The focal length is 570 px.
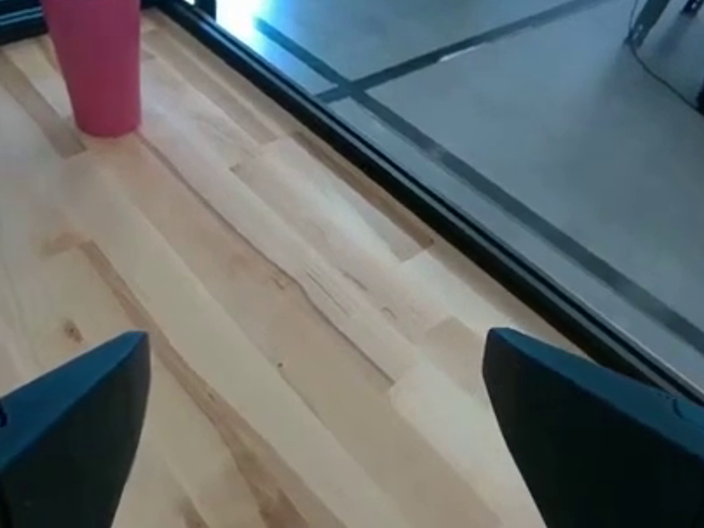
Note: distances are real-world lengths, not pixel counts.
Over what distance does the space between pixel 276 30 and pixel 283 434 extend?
228.1 cm

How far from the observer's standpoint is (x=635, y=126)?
226.8 centimetres

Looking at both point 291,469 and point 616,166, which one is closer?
point 291,469

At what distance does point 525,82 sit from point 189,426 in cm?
232.0

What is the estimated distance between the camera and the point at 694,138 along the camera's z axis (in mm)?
2274

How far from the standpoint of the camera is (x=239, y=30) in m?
2.28

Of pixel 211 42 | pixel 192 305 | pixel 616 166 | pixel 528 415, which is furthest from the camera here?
pixel 616 166

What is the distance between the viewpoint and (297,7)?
8.145 ft

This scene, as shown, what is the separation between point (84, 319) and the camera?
1.170ft

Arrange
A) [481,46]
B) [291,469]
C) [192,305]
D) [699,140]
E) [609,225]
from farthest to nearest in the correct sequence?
[481,46]
[699,140]
[609,225]
[192,305]
[291,469]

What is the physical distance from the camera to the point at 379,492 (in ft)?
1.06

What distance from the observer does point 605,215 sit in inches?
74.43

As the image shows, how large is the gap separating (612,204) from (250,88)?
1.66 m

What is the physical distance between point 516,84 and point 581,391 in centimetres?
244.1

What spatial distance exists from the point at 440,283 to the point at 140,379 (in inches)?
14.00

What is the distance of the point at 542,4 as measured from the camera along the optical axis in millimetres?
2869

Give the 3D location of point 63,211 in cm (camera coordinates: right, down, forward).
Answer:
(-22.3, -4.0, 41.3)

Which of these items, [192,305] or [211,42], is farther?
[211,42]

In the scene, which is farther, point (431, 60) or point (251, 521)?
point (431, 60)

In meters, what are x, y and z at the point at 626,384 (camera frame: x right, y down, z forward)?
(0.039, 0.017, 0.086)

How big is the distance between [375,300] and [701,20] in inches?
128.39

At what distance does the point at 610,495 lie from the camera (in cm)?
7.9

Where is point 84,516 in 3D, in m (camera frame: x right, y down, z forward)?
(-0.037, 0.035, 0.074)
